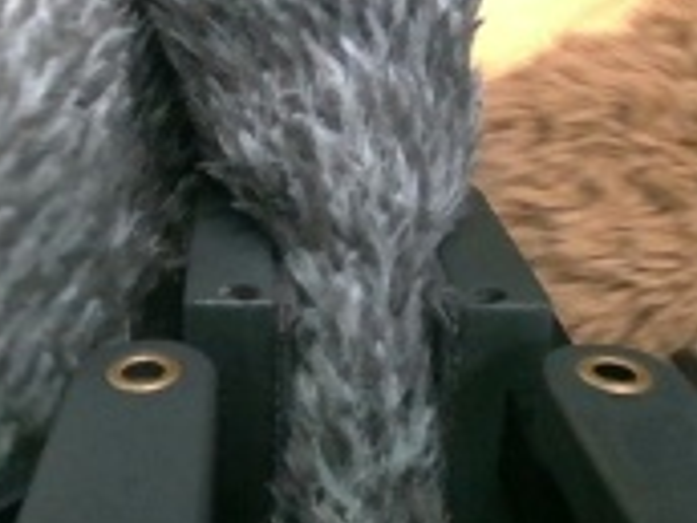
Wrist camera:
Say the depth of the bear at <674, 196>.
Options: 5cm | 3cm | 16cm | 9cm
16cm
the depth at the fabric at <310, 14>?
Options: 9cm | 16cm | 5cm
9cm
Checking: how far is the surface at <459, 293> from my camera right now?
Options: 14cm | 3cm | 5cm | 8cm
8cm
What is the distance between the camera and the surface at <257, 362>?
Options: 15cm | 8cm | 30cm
8cm
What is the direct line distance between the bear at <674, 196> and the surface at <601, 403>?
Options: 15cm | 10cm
10cm
